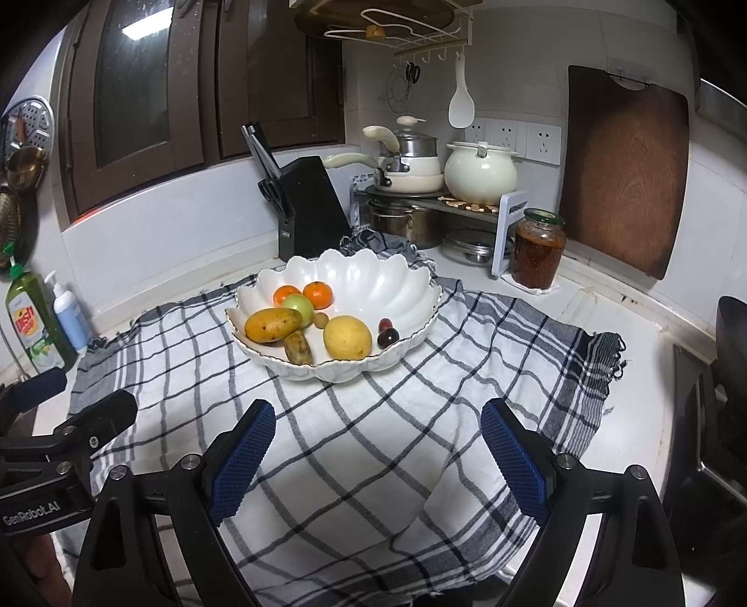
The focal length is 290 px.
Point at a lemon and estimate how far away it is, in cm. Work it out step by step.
Position in the image: (348, 336)
Edge pixels: (323, 337), (371, 337)
Size in pixels = 371 − 323 = 48 px
Physical size ≈ 5.6 cm
Depth = focal length × physical size ÷ size in pixels = 290 × 5.6 ÷ 48 = 33.8 cm
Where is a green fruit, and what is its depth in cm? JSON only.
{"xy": [299, 304], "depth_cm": 38.4}
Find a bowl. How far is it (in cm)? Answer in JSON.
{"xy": [401, 285], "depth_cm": 44.8}
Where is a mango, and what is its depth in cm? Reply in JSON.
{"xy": [273, 324], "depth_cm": 33.3}
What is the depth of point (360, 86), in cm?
58.6
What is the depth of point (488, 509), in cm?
19.6
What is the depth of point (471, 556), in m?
0.17
